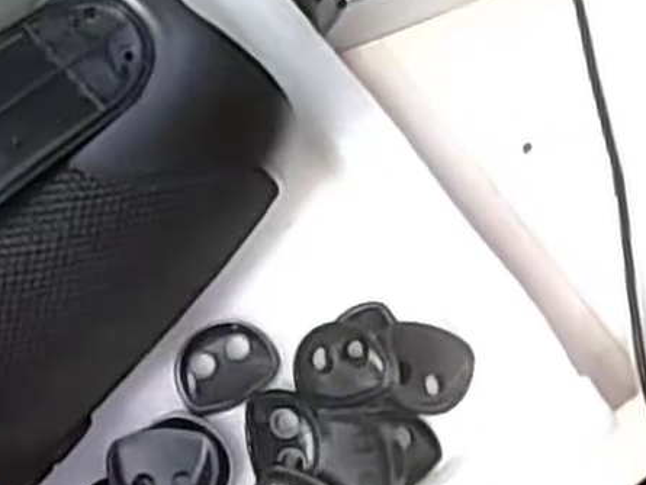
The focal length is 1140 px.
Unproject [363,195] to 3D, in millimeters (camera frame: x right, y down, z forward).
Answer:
(13, -16, 398)

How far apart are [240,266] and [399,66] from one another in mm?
102

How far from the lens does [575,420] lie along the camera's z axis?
398 mm

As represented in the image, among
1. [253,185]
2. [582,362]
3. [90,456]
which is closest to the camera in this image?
[253,185]

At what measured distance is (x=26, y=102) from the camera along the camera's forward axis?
266mm

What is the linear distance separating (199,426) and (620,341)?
0.514 ft

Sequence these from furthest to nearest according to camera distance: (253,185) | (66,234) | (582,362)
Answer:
(582,362)
(253,185)
(66,234)

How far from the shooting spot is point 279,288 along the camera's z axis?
408mm

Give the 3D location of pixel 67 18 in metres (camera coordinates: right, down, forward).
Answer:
(-0.063, -0.056, 0.280)

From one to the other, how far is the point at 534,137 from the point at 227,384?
15.0 cm

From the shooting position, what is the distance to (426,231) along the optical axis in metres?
0.399

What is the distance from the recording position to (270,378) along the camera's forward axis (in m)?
0.392

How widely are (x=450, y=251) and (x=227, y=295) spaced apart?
0.258 feet

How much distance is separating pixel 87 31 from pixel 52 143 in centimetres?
3.4

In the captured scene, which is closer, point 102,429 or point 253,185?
point 253,185

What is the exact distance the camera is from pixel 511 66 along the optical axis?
448mm

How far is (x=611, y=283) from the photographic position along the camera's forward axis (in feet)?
1.419

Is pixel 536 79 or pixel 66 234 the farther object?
pixel 536 79

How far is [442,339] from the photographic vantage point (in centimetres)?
40.3

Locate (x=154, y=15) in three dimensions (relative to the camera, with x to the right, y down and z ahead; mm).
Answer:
(-42, -57, 288)

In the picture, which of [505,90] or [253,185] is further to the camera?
[505,90]

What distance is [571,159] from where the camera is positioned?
44.1cm
